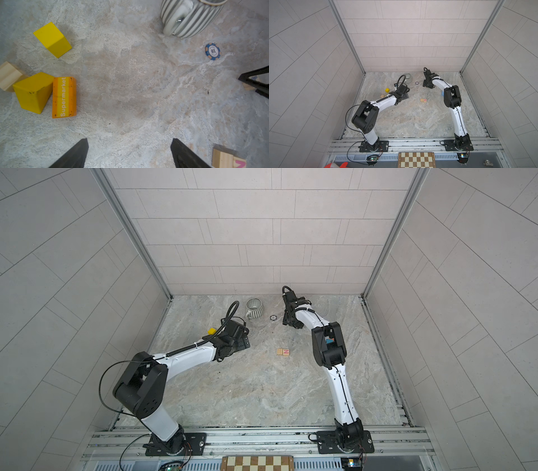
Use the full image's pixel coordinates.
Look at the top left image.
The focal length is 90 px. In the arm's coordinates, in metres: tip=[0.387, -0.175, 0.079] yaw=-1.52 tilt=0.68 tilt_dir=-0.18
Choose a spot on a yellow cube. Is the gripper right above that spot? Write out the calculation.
Yellow cube: at (53, 39)
Spot straight below the gripper: (121, 129)
Offset right in the picture ~ -0.107 m
Offset up in the picture ~ 0.128 m
Picture right, in the arm's axes = (cos(yaw), sin(yaw)) = (cos(-1.52), sin(-1.52)) = (0.051, -0.999)
Picture up, in the arm's axes = (-sin(yaw), cos(yaw)) = (0.999, 0.051)
Move = offset right * picture right + offset up * picture up = -0.107 * (0.051, -0.999) + 0.128 * (0.999, 0.051) = (0.122, 0.113) m
Goal = tip + move = (0.387, -0.175) + (0.122, 0.113) = (0.509, -0.062) m
Length of the move = sqrt(0.122**2 + 0.113**2) = 0.166 m
Lined up (within 0.02 m)? 0.166 >= 0.02, so no
